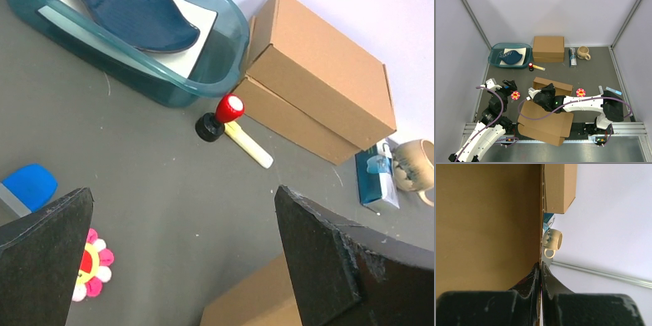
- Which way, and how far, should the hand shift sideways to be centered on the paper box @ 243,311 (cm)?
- 5.5 cm right
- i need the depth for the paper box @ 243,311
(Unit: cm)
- 28.9 cm
